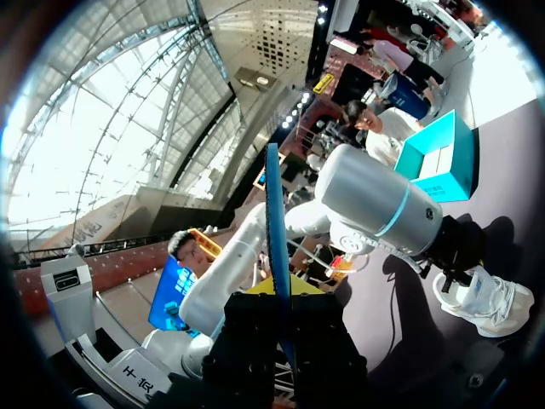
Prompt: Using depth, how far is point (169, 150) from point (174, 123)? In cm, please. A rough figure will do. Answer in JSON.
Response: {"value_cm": 78}

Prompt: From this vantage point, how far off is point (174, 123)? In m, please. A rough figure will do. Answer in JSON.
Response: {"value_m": 3.87}

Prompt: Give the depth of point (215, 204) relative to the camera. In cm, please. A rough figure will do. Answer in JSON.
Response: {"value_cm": 699}

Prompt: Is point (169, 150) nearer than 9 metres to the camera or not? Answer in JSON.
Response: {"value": true}

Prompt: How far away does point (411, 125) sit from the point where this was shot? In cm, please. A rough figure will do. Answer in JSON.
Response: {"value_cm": 94}

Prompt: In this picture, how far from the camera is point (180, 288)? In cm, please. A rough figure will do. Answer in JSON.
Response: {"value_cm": 120}

